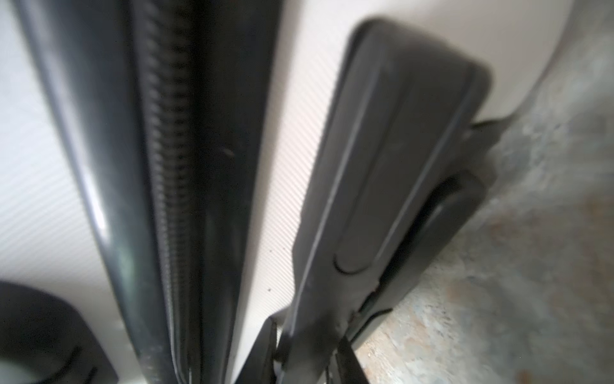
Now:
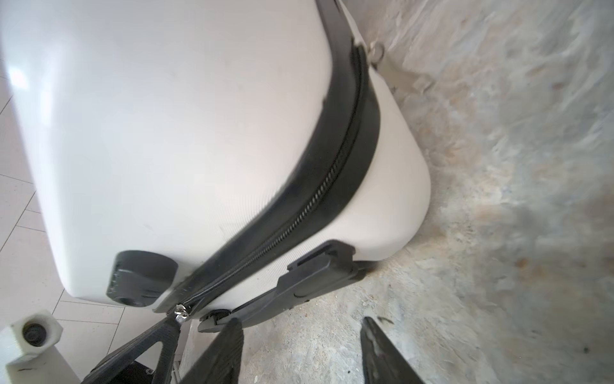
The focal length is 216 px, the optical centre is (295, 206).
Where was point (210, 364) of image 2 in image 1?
on the gripper
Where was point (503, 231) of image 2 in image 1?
[482, 322]
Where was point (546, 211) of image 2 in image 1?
[522, 289]
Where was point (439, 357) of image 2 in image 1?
out of view
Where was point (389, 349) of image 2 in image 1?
on the gripper
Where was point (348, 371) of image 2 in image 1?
out of view
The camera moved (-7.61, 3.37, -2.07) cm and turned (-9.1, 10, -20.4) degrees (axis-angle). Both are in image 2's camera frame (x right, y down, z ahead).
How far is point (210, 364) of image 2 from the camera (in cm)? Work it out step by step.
In image 1: it moves with the camera, so can't triangulate
Estimated depth ≈ 6.3 cm
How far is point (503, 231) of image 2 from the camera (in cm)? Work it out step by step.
In image 1: (482, 322)
Lens distortion: small, but non-square pixels can throw off triangulation
Estimated depth ≈ 12.0 cm
